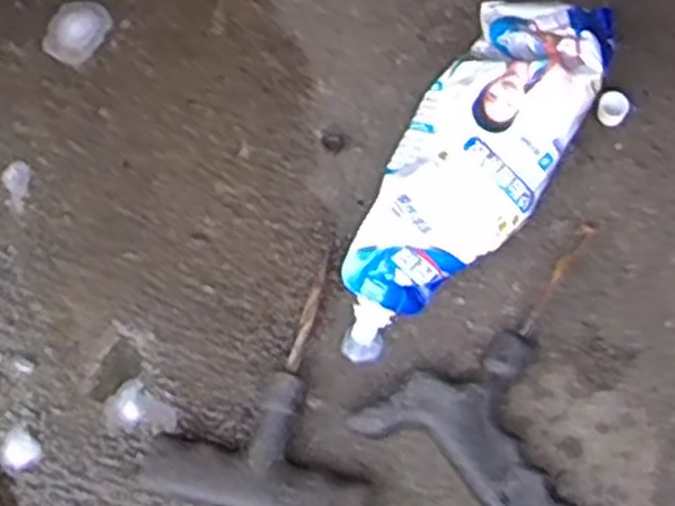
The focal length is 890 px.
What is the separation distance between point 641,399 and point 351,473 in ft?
0.45

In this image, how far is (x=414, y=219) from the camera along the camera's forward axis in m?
0.40

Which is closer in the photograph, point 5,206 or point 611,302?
point 611,302

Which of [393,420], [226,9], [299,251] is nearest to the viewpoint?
[393,420]

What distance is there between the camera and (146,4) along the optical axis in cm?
50.1

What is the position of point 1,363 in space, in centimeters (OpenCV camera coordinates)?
(-15.8, 5.3, 44.3)

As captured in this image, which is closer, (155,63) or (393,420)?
(393,420)

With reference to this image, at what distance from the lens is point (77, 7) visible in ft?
1.64

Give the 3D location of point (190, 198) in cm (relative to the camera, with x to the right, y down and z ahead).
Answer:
(-7.3, -2.7, 46.1)

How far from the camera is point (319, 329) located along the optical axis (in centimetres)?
42.9

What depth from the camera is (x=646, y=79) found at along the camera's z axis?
1.488ft

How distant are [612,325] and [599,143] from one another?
0.10 meters

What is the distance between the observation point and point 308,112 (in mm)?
467

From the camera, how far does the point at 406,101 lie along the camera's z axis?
1.522 ft

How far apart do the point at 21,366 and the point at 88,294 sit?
45mm

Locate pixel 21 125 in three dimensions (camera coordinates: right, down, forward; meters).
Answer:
(-0.161, -0.065, 0.484)

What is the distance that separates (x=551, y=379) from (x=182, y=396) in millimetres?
174

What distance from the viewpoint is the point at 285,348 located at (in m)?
0.43

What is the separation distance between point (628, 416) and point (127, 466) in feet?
0.76

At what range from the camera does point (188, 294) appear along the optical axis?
444 millimetres

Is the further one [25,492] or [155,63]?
[155,63]

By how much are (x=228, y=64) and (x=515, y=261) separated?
0.595ft

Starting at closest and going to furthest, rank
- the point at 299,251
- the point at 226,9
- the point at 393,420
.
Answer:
the point at 393,420 → the point at 299,251 → the point at 226,9
